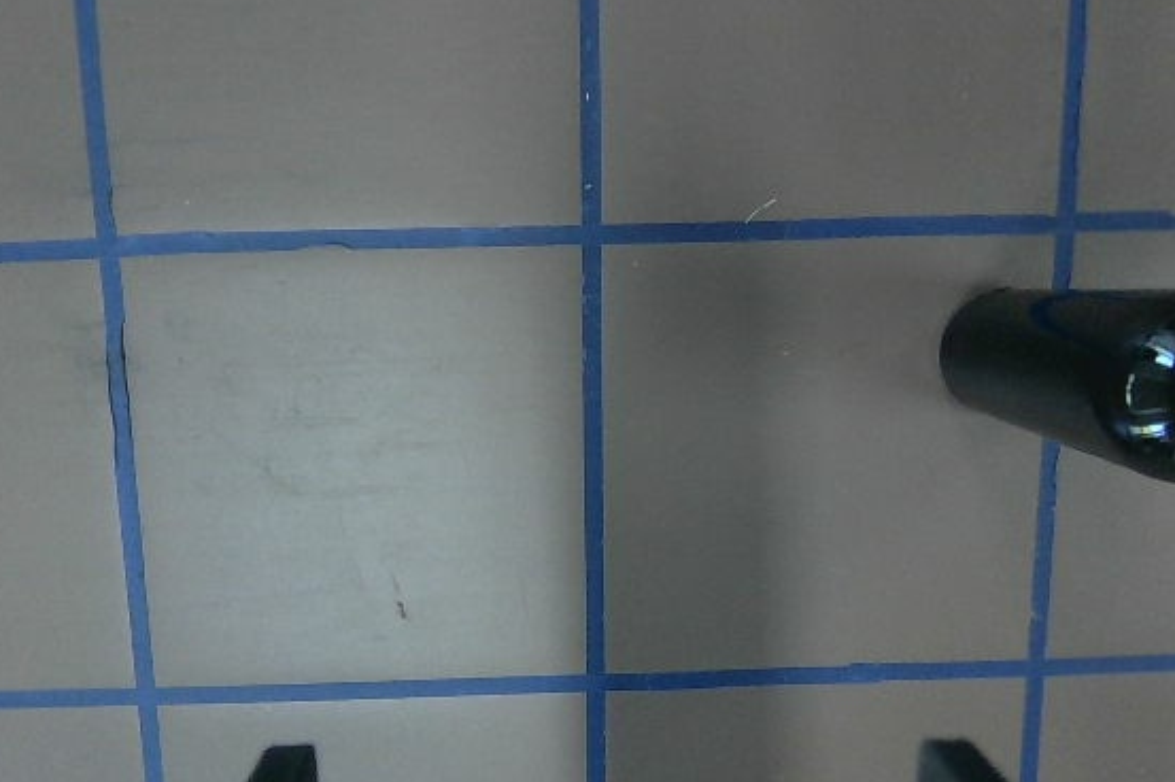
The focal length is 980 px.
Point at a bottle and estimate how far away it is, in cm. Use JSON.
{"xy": [1103, 370], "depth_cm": 36.0}
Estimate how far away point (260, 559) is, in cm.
51.4
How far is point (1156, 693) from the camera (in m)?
0.539
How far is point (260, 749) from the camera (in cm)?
53.1
